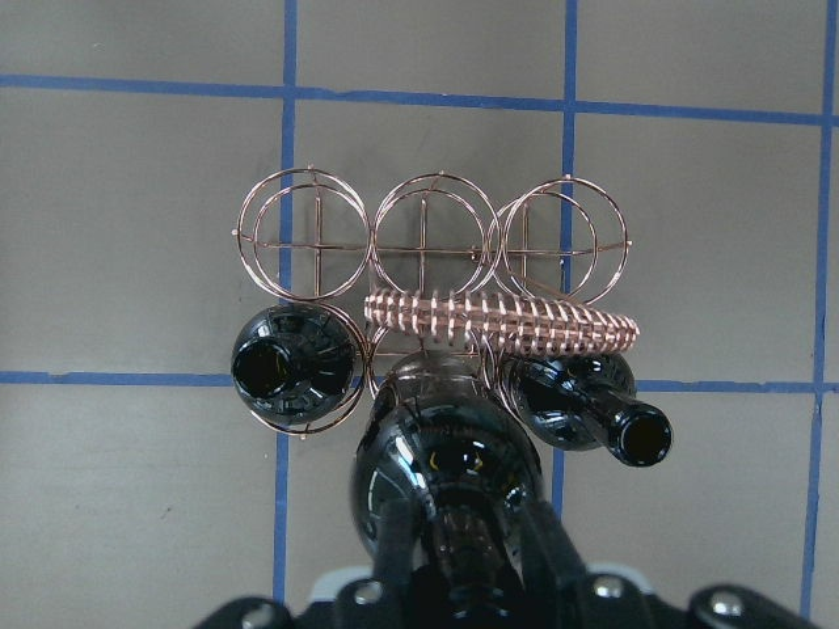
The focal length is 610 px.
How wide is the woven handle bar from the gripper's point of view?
1.9 cm
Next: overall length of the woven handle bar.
9.1 cm
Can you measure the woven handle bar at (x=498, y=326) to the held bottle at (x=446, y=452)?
4.4 cm
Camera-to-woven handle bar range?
19.4 cm
